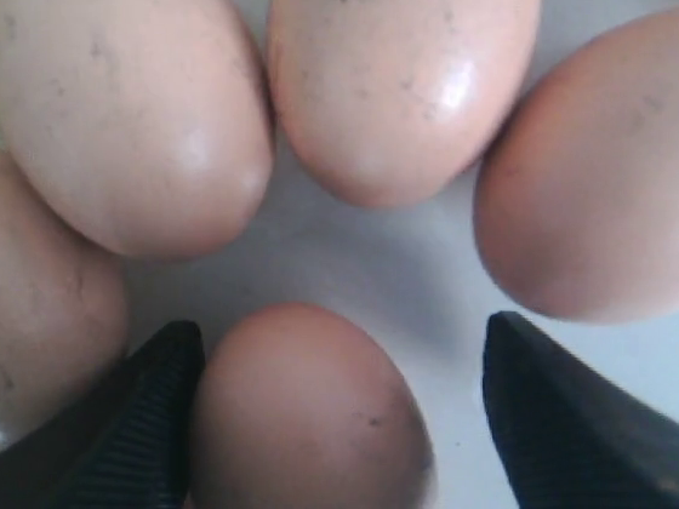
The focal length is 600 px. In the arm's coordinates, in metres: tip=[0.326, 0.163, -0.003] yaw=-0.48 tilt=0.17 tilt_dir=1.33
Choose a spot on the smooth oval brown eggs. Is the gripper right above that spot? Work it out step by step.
Smooth oval brown eggs: pixel (308, 413)
Spot straight below the gripper: (344, 362)
Gap right in the picture ≈ -0.006 m
Gap up in the picture ≈ 0.008 m, after correcting for the viewing angle (in raw pixels, the point is below the landing spot)
Picture right, in the arm's axes = (cos(yaw), sin(yaw)) = (cos(-0.48), sin(-0.48)) = (0.887, -0.462)
Picture up, in the arm's axes = (-sin(yaw), cos(yaw)) = (0.462, 0.887)
Move = gap right * picture right + gap up * picture up = -0.006 * (0.887, -0.462) + 0.008 * (0.462, 0.887) = (-0.002, 0.010) m
Goal = tip + move = (0.326, 0.163) + (-0.002, 0.010) = (0.324, 0.173) m
Length of the move = sqrt((-0.002)^2 + 0.010^2) = 0.010 m
Lined up (within 0.02 m)? 0.010 < 0.02, so yes
